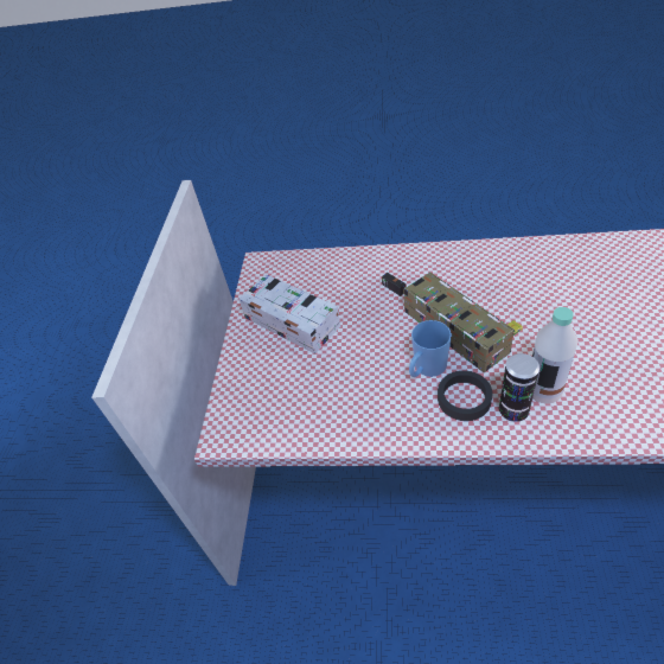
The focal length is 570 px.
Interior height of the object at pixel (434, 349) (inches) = 3.4 in
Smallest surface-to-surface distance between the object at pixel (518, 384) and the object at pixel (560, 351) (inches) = 0.7 in
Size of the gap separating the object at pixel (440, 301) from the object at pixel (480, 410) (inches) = 0.9 in
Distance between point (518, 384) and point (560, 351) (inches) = 3.4 in
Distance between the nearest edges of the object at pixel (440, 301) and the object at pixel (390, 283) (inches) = 1.7 in
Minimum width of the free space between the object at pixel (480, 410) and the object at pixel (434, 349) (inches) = 0.8 in
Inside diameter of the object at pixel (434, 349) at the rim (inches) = 2.7 in
